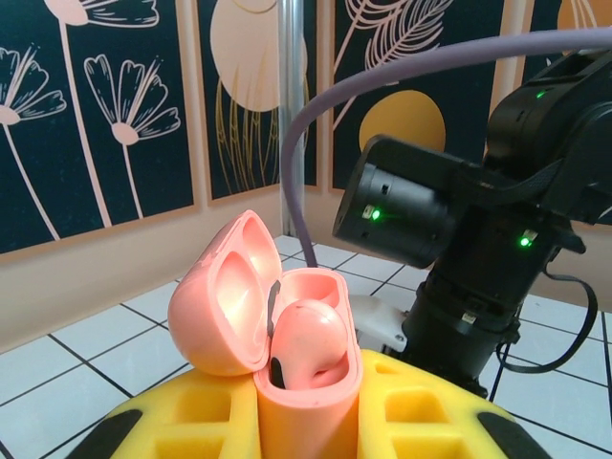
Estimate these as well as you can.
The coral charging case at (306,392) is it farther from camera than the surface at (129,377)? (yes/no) no
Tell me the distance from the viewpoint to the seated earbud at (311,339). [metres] 0.070 metres
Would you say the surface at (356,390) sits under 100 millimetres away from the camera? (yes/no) yes
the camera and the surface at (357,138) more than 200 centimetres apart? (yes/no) no
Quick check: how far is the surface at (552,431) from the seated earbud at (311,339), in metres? 0.391 metres
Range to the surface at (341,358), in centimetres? 7.4 centimetres
